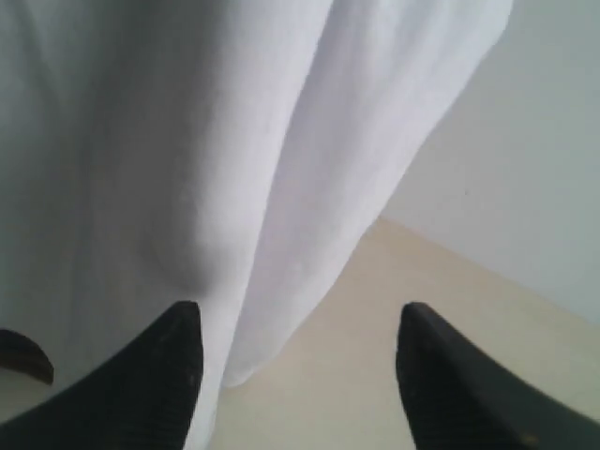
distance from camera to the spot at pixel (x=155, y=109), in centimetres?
12.2 centimetres
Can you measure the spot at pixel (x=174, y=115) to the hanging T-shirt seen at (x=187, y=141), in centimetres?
0.7 centimetres
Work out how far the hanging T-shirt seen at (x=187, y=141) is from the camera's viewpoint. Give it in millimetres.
120 millimetres
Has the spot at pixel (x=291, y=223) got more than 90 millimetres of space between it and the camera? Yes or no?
yes
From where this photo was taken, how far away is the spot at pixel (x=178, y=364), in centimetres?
9.8 centimetres
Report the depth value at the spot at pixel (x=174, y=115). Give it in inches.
4.7 inches
